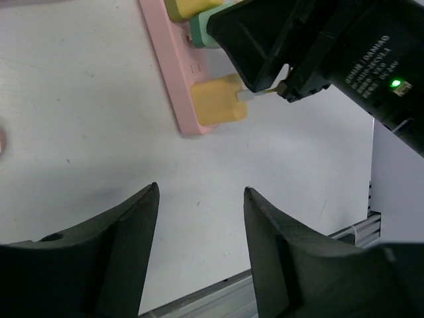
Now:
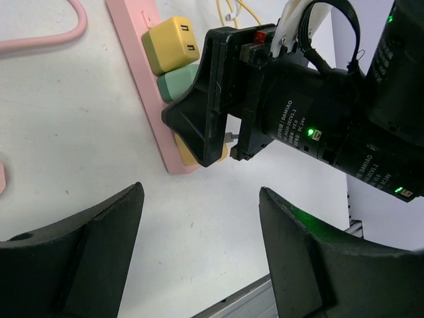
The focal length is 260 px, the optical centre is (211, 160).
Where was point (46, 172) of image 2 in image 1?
[47, 139]
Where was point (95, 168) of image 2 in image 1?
[99, 138]
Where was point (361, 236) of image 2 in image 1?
[378, 228]
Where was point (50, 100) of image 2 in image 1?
[52, 61]
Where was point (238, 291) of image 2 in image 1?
[240, 273]
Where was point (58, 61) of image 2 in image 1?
[63, 18]
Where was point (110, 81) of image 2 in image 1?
[120, 44]
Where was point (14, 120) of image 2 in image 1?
[13, 80]
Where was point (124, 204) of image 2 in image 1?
on the gripper
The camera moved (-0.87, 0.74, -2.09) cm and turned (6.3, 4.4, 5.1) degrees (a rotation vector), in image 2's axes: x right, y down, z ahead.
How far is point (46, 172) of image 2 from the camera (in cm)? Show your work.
Match in image 1: (47, 139)
Lens distortion: small
Corrected for the turn = (47, 139) rotated by (-6.3, -4.4, -5.1) degrees = (18, 184)
Parallax in x = 18 - 46 = -28 px
Pixels from centre = 18 - 211 = -193 px
Depth = (focal length * move right - pixels from centre * move ahead) / parallax = (260 * (-0.87) - (-193) * (-2.09)) / (-28) = (-226.2 - 403.37) / (-28) = -629.57 / (-28) = 22.5 cm
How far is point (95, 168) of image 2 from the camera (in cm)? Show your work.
Match in image 1: (99, 138)
Lens distortion: small
Corrected for the turn = (99, 138) rotated by (-6.3, -4.4, -5.1) degrees = (74, 178)
Parallax in x = 74 - 95 = -21 px
Pixels from centre = 74 - 211 = -137 px
Depth = (focal length * move right - pixels from centre * move ahead) / parallax = (260 * (-0.87) - (-137) * (-2.09)) / (-21) = (-226.2 - 286.33) / (-21) = -512.53 / (-21) = 24.4 cm
